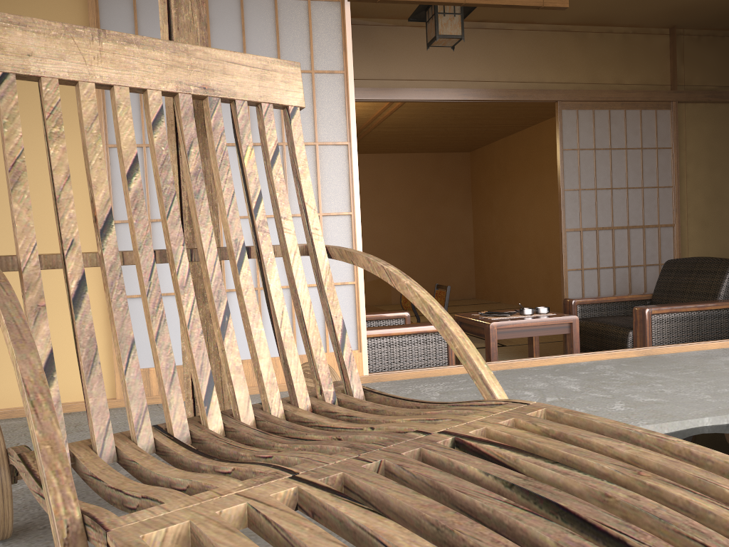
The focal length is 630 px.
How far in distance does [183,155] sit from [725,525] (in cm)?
101

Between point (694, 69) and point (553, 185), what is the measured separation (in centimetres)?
329

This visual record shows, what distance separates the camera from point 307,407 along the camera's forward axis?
1150 millimetres

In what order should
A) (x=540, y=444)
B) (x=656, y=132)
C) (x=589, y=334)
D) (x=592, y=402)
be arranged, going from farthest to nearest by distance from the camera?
(x=656, y=132)
(x=589, y=334)
(x=592, y=402)
(x=540, y=444)

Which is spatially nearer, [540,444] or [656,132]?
[540,444]

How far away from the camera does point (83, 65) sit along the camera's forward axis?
1071 mm

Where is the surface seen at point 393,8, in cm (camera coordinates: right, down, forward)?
(19, -182, 414)

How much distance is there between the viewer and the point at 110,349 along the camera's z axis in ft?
7.97

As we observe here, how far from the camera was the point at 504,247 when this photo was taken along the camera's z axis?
9.67 meters

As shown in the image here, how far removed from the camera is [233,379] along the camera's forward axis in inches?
42.7

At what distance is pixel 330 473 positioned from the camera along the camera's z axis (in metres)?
0.68

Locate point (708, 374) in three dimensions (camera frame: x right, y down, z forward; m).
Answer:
(1.34, 0.35, 2.46)

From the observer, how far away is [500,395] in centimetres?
101

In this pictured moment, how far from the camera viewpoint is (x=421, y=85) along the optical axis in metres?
4.41

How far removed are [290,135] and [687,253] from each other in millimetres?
4523

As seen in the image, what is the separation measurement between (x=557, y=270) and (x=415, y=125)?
263 centimetres

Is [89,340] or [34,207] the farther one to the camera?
[34,207]

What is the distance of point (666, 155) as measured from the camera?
18.5 feet

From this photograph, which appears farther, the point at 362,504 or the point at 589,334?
the point at 589,334

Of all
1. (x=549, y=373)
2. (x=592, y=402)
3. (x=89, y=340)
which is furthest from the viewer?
(x=549, y=373)

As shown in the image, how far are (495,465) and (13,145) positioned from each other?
86cm

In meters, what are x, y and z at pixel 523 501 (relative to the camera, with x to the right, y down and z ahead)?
(0.16, 0.22, 0.64)

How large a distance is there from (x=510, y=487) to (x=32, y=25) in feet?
3.31
